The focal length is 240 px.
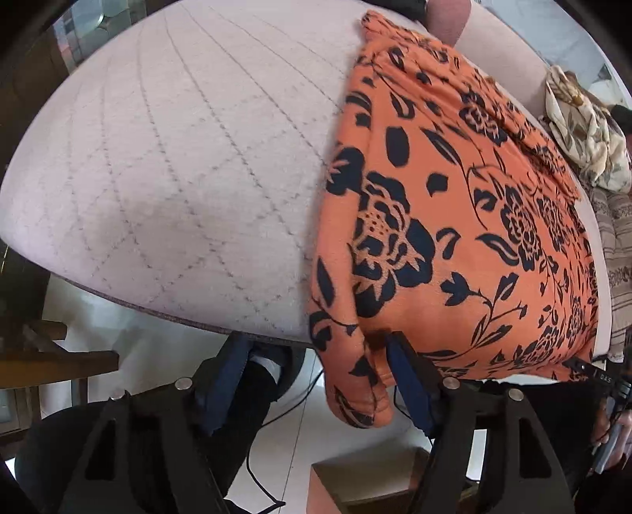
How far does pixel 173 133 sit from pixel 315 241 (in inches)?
3.83

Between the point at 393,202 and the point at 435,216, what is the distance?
0.081 ft

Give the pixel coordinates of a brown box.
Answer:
[367, 482]

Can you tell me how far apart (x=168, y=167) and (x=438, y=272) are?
5.54 inches

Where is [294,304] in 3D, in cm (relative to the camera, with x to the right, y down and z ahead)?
(-0.8, 1.4, 9.8)

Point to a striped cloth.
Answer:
(620, 253)

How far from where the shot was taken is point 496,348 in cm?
12.3

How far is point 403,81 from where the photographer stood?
13.8 cm

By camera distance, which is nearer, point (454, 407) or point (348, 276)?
point (454, 407)

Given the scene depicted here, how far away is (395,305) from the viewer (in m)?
0.105

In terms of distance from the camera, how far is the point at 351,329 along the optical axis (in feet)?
0.297

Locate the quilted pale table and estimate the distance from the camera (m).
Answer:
[178, 178], 0.094 m

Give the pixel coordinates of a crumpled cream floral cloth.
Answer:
(585, 127)

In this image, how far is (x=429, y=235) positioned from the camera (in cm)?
10.9

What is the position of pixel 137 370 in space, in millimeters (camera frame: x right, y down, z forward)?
(-618, 350, 628)

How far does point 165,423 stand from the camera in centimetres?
5.0

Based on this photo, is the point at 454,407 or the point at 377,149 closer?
the point at 454,407

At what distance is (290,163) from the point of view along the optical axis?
108mm

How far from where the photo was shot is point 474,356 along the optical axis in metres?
0.123

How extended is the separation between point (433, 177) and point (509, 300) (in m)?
0.092

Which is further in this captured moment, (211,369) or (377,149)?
(377,149)
